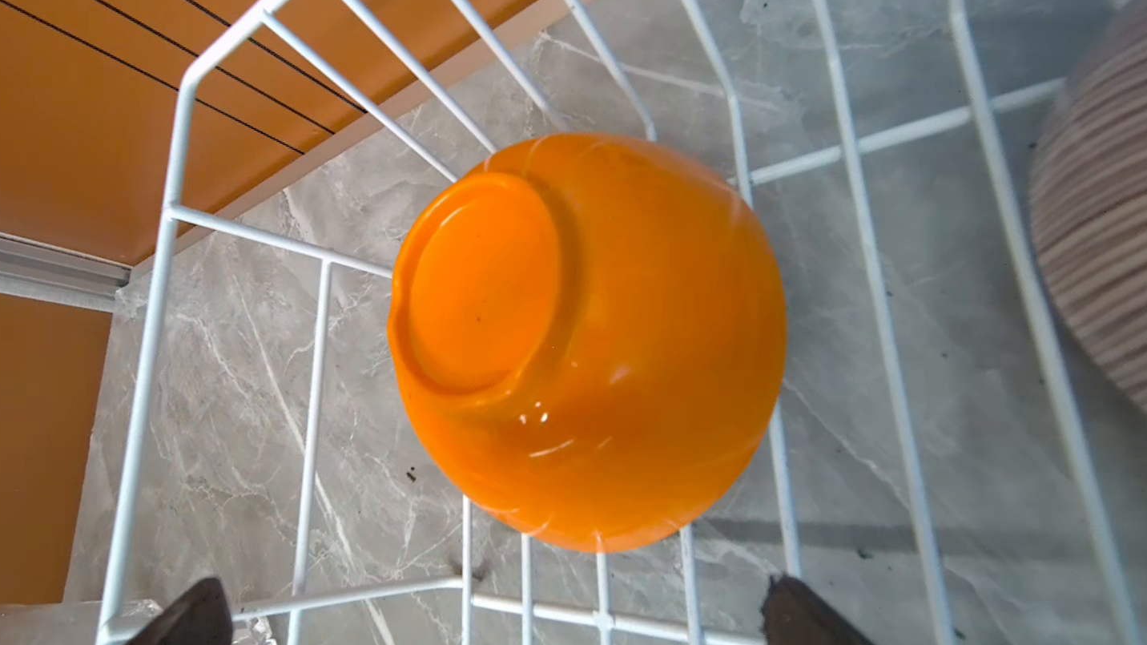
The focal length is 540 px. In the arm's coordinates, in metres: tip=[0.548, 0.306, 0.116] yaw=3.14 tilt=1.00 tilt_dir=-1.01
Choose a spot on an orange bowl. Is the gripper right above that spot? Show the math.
Orange bowl: pixel (584, 347)
Where the gripper would land: (685, 557)
Error right in the picture ≈ 0.012 m, ignoring height (the point only appears left of the landing spot because of the viewpoint)
Error up in the picture ≈ 0.045 m
Picture right, in the arm's axes = (cos(yaw), sin(yaw)) = (cos(3.14), sin(3.14)) = (-1.000, 0.002)
Picture up, in the arm's axes = (-sin(yaw), cos(yaw)) = (-0.002, -1.000)
Move = error right * picture right + error up * picture up = 0.012 * (-1.000, 0.002) + 0.045 * (-0.002, -1.000) = (-0.012, -0.045) m
Goal = tip + move = (0.548, 0.306) + (-0.012, -0.045) = (0.536, 0.261) m
Distance to move = sqrt((-0.012)^2 + (-0.045)^2) = 0.047 m
Lined up (within 0.02 m)? 0.047 >= 0.02, so no
